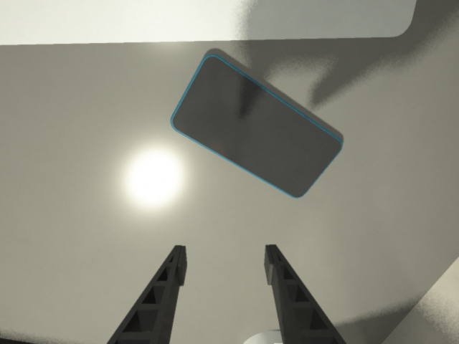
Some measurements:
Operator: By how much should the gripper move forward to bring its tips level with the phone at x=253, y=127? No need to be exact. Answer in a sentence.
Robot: In the pointing direction, the distance still to close between the jaws and the phone at x=253, y=127 is 11 cm.
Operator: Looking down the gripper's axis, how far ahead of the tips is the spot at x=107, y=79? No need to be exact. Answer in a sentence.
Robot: Looking down the gripper's axis, the fingertips are behind the spot at x=107, y=79 by 12 cm.
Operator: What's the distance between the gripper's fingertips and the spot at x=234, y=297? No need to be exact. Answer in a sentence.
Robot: The distance separating the spot at x=234, y=297 from the fingertips is 21 cm.
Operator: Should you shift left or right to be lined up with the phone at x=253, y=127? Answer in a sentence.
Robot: Compared with the jaws, the phone at x=253, y=127 is off to the right.
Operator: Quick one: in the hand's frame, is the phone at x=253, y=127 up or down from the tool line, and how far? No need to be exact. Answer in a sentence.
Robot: The gripper's vertical error to the phone at x=253, y=127, expressed in its own frame, is 4 cm up.
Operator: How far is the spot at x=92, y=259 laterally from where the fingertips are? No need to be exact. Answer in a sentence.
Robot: Relative to the jaws, the side-to-side position of the spot at x=92, y=259 is 15 cm to the left.
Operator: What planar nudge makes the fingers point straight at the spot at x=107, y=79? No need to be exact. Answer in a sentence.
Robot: Aiming the tool tip at the spot at x=107, y=79 without moving forward requires 10 cm to the left and 8 cm up.
